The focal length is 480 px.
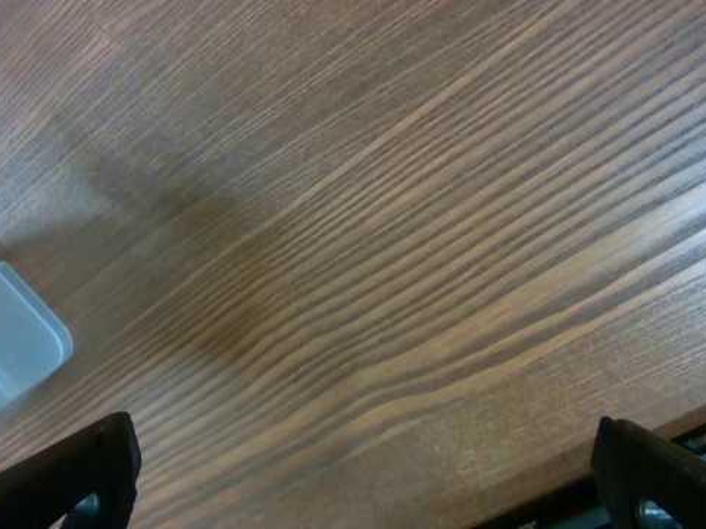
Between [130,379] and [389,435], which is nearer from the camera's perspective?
[389,435]

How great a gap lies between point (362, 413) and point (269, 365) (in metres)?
0.06

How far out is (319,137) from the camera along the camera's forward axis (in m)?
0.25

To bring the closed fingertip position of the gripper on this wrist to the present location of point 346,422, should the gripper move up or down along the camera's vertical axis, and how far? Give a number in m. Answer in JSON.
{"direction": "down", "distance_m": 0.062}

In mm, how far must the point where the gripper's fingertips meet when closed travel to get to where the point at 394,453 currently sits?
215

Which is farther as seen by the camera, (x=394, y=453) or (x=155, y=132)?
(x=394, y=453)

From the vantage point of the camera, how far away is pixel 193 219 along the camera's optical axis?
275 millimetres

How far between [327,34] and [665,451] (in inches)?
8.80

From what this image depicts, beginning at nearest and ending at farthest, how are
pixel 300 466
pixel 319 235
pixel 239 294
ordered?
pixel 319 235 → pixel 239 294 → pixel 300 466

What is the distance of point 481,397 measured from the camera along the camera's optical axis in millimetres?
270

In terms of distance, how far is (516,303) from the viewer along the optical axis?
0.25 m

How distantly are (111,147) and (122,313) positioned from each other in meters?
0.10

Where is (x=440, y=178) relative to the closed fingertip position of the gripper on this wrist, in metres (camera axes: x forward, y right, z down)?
(0.147, 0.040, -0.078)

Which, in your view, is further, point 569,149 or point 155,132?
point 155,132

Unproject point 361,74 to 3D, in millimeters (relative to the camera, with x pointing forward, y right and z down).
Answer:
(236, 4, -94)

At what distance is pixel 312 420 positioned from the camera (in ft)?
0.98

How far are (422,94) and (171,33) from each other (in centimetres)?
13.4

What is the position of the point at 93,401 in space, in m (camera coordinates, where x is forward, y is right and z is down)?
(0.328, -0.174, 0.092)

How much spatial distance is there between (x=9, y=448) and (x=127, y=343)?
0.14 metres

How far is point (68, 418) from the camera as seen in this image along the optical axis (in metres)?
0.34

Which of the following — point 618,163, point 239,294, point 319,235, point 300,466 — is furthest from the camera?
point 300,466

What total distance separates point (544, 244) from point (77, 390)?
1.019 feet

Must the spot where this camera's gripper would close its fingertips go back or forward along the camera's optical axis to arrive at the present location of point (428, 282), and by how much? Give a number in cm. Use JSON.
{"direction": "forward", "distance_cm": 16.3}

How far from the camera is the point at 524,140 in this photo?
0.23 meters

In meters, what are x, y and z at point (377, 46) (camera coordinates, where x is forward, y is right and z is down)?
(0.231, 0.012, -0.106)

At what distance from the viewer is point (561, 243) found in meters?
0.24

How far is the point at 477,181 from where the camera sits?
23.8 cm
